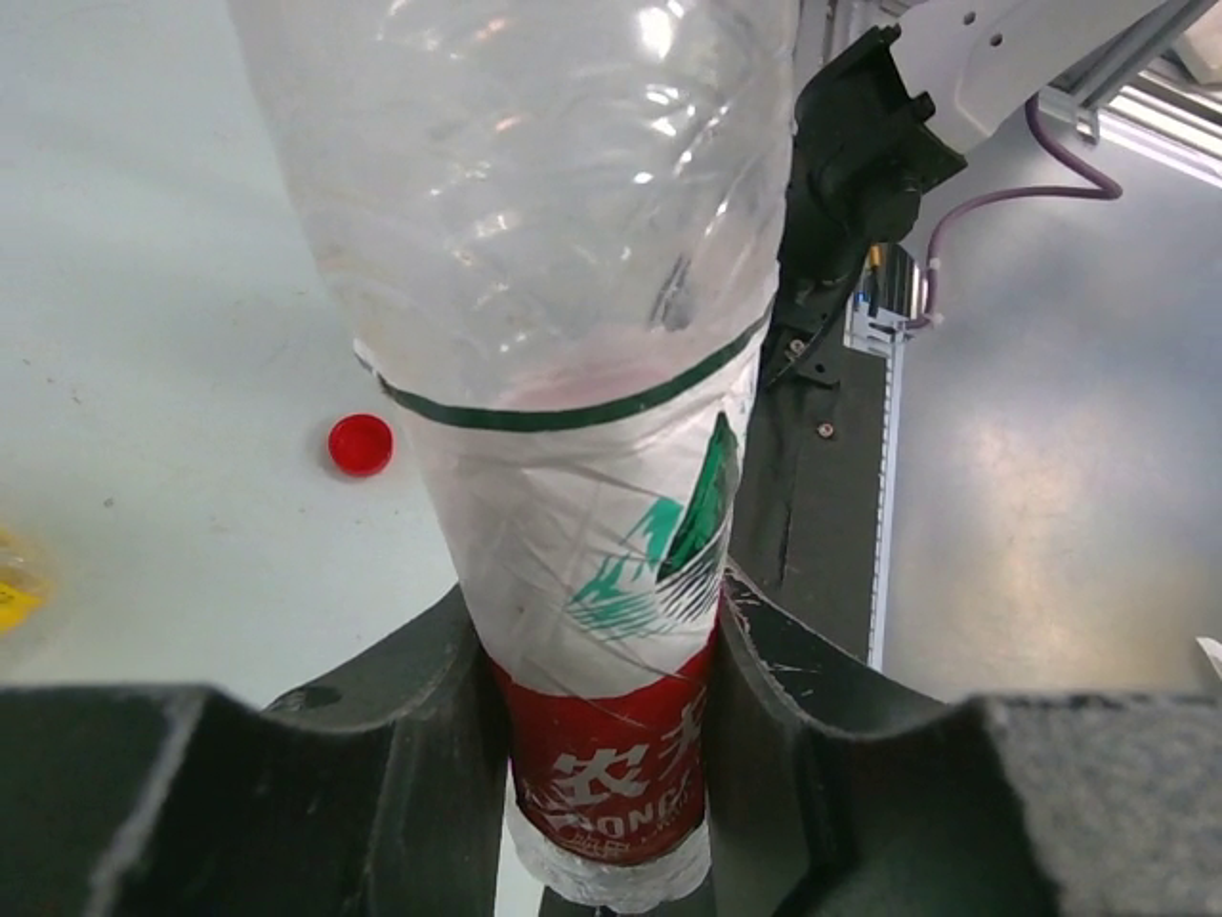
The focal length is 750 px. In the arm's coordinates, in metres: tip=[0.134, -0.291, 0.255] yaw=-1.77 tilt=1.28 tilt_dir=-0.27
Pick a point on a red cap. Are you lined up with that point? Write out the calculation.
Red cap: at (363, 440)
Where the gripper would land if lowered vertically: (608, 553)
Gap right in the picture: about -0.075 m
Gap up in the picture: about 0.119 m
Picture right, in the arm's axes = (cos(yaw), sin(yaw)) = (cos(-1.77), sin(-1.77)) = (-0.198, -0.980)
Picture up, in the arm's axes = (-sin(yaw), cos(yaw)) = (0.980, -0.198)
Move = gap right * picture right + gap up * picture up = -0.075 * (-0.198, -0.980) + 0.119 * (0.980, -0.198) = (0.131, 0.050) m
New position = tip + move = (0.134, -0.291) + (0.131, 0.050) = (0.265, -0.241) m
Length of the move = sqrt(0.131^2 + 0.050^2) = 0.140 m
Lined up (within 0.02 m)? 0.140 >= 0.02, so no
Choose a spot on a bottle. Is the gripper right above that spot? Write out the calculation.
Bottle: at (537, 186)
Where the gripper would land if lowered vertically: (608, 553)
Gap right in the picture: about -0.028 m
Gap up in the picture: about 0.003 m
Picture right, in the arm's axes = (cos(yaw), sin(yaw)) = (cos(-1.77), sin(-1.77)) = (-0.198, -0.980)
Picture up, in the arm's axes = (-sin(yaw), cos(yaw)) = (0.980, -0.198)
Move = gap right * picture right + gap up * picture up = -0.028 * (-0.198, -0.980) + 0.003 * (0.980, -0.198) = (0.008, 0.027) m
New position = tip + move = (0.134, -0.291) + (0.008, 0.027) = (0.142, -0.264) m
Length of the move = sqrt(0.008^2 + 0.027^2) = 0.028 m
Lined up (within 0.02 m)? 0.028 >= 0.02, so no
